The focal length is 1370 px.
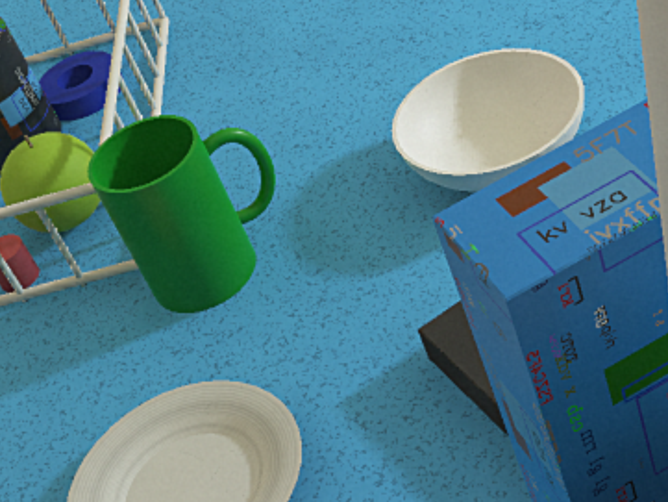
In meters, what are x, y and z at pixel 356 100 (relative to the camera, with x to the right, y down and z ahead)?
(0.017, -0.113, 1.032)

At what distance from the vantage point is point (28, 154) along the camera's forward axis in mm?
987

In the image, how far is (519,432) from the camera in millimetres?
540

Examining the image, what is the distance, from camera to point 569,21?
1.022m

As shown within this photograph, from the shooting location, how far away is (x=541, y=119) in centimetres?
93.8

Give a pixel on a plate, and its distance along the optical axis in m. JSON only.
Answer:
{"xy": [184, 484], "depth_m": 0.799}

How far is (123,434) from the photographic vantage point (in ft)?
2.728

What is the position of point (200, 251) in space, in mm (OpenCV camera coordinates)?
(-85, 0, 882)

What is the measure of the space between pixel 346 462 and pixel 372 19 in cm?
44.9

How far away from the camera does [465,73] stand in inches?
37.77

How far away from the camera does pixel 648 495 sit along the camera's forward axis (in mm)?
532

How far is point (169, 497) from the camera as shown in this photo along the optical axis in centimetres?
79.6

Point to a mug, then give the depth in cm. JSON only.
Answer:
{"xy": [180, 208], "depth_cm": 85.8}
